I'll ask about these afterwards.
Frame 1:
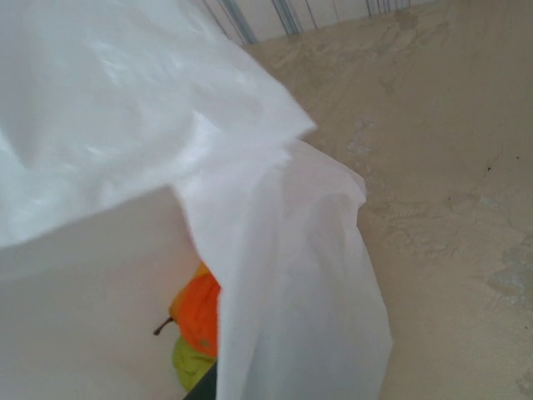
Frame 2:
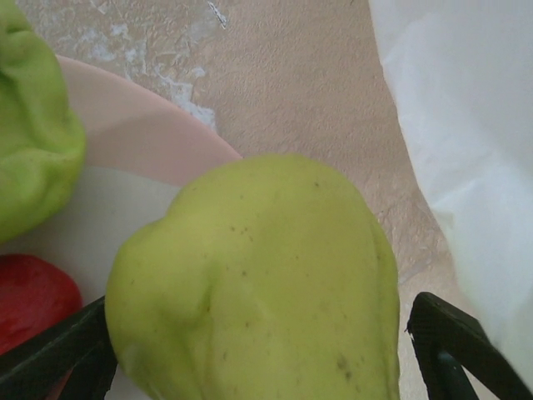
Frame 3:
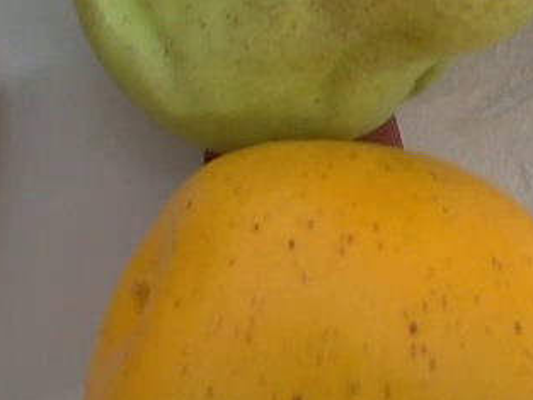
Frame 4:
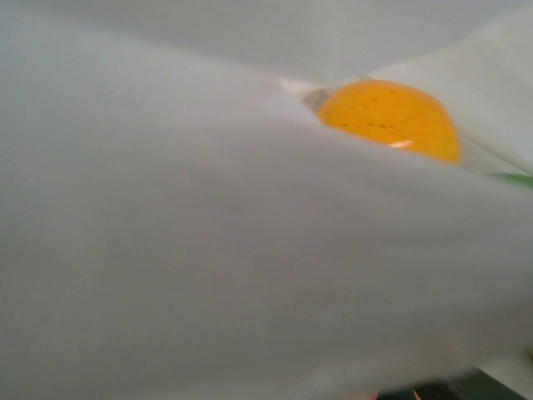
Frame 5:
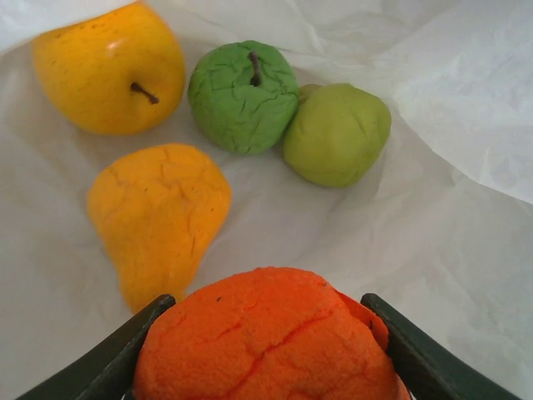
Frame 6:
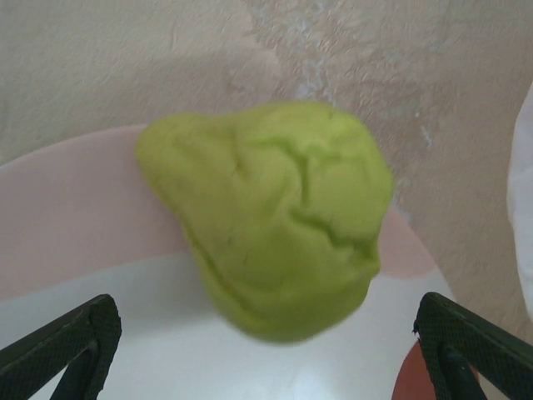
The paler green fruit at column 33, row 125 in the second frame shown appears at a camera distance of 6.9 cm.
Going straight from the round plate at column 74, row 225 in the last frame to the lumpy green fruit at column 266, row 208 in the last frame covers 8.8 cm.
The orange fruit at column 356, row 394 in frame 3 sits 6.6 cm from the camera.
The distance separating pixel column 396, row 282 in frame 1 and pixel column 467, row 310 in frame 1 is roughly 6.6 cm.
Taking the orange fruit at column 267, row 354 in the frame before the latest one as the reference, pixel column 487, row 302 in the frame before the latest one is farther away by 17.9 cm.
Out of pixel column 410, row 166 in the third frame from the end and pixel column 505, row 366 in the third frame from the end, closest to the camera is pixel column 505, row 366 in the third frame from the end.
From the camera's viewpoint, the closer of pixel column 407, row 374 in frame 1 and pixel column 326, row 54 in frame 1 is pixel column 407, row 374 in frame 1.
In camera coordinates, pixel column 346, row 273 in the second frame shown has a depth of 6.8 cm.
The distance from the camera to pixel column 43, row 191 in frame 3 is 13.8 cm.
